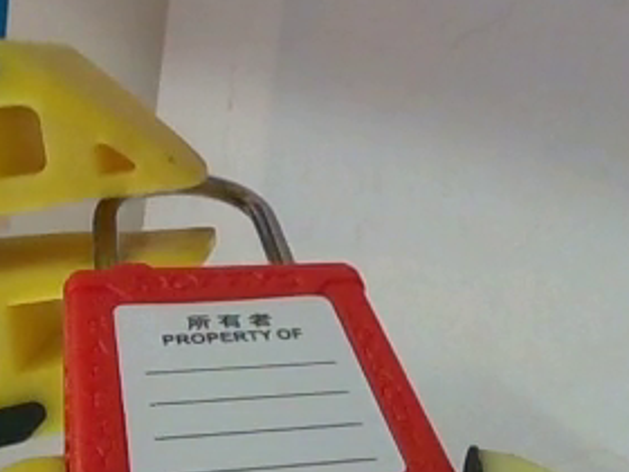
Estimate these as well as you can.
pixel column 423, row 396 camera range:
33.8 cm.
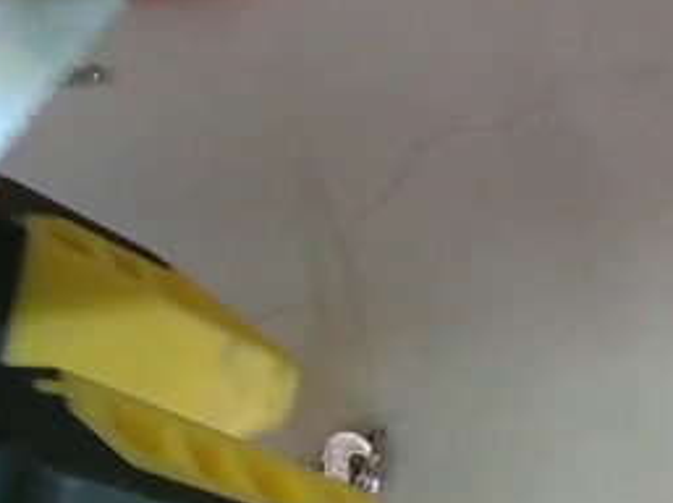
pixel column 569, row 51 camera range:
21.2 cm.
